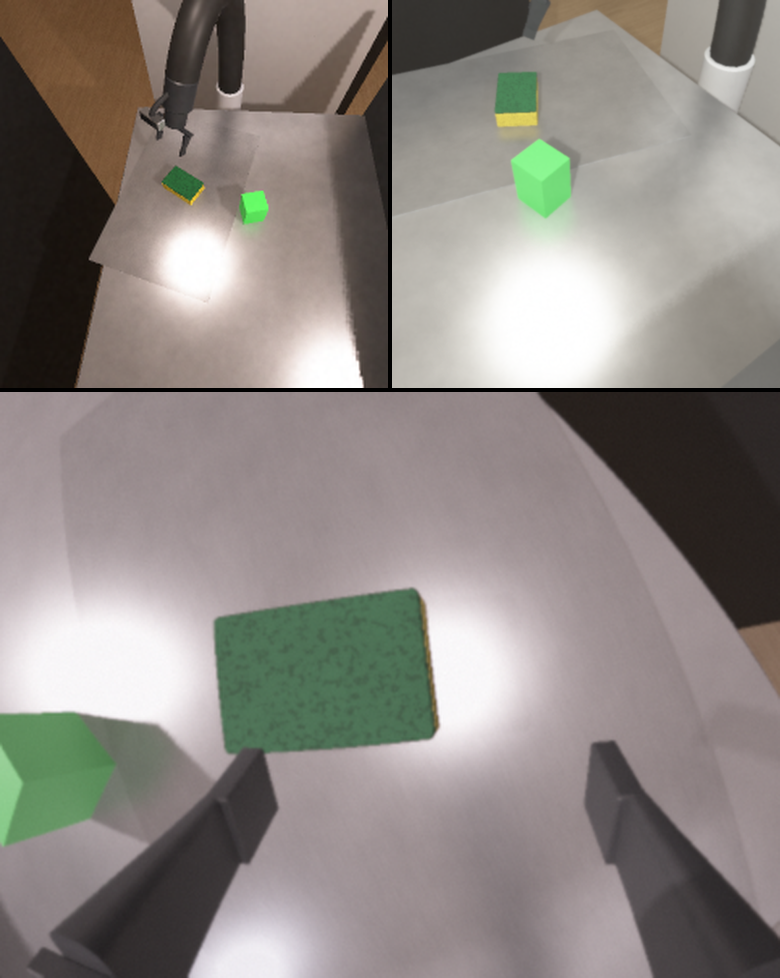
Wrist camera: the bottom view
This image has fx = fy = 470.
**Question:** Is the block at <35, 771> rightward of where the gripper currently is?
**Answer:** No

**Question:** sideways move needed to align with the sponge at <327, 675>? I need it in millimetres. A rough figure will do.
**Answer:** left: 49

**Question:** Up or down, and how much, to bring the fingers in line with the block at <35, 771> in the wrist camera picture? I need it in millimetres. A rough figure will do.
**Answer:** down: 56

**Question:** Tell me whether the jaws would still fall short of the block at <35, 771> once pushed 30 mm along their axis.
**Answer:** Yes

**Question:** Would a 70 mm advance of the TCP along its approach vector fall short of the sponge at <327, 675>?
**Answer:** Yes

